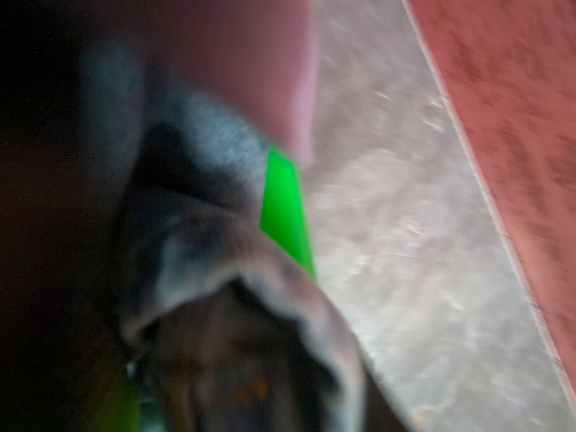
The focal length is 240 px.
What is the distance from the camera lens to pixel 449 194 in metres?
0.206

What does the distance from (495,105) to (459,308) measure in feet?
0.563

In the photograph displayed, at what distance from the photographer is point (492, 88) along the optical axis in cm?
21.2

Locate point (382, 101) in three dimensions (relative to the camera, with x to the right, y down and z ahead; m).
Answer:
(0.078, -0.088, 0.198)

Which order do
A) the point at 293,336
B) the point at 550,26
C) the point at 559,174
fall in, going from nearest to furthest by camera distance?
the point at 293,336, the point at 550,26, the point at 559,174

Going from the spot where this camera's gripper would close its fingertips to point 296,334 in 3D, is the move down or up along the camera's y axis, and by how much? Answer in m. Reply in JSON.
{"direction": "up", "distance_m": 0.031}

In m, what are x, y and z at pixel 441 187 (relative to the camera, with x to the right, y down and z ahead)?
(0.132, -0.023, 0.205)

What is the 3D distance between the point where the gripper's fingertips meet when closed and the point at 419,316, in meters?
0.148

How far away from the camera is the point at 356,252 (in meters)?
0.189

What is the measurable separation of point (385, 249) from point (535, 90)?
171mm

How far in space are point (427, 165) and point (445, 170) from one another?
1.9 cm

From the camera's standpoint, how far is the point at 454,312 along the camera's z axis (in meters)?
0.202

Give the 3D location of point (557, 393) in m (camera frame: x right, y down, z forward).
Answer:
(0.247, 0.152, 0.218)

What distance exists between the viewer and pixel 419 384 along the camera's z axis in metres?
0.195

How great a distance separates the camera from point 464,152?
0.211 metres

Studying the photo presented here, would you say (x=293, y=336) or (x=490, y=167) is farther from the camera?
(x=490, y=167)

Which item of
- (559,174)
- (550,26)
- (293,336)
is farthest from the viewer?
(559,174)

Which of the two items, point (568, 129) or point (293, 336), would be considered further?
point (568, 129)

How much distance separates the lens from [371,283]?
191 mm

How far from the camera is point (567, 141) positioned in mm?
185

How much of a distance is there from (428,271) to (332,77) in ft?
0.549

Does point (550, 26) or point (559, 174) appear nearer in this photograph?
point (550, 26)

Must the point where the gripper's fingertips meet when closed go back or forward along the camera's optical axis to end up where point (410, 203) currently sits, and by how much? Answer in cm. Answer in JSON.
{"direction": "forward", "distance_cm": 10.3}

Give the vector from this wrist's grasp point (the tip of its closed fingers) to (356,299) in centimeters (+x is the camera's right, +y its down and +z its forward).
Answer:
(5.1, 1.1, 9.2)

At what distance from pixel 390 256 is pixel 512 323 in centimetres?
13.3

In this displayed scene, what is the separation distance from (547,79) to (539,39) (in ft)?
0.092

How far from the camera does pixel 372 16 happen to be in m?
0.199
